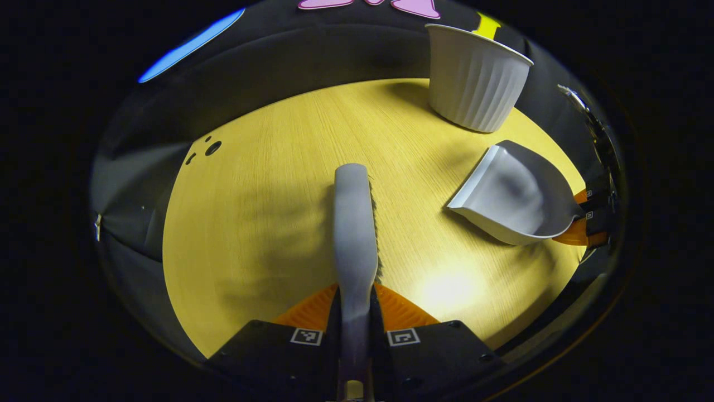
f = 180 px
[request] How far off is the round yellow wood-grain desktop at x=268, y=184 from whoever took this picture?
Options: 75.2 centimeters | 143.1 centimeters | 20.7 centimeters | 39.5 centimeters
[reply] 20.7 centimeters
[request] Camera-to-point x=279, y=78 range?
Options: 159.6 centimeters | 25.6 centimeters | 47.1 centimeters | 86.7 centimeters
[reply] 25.6 centimeters
[request] Could you estimate how far point x=457, y=100 is from the camera?
Options: 36.3 centimeters | 65.0 centimeters | 20.2 centimeters
[reply] 20.2 centimeters
[request] Could you tell me how far apart the round yellow wood-grain desktop at x=268, y=184 and point x=484, y=235 really are?
Options: 6.0 centimeters | 26.8 centimeters | 12.6 centimeters
[reply] 26.8 centimeters
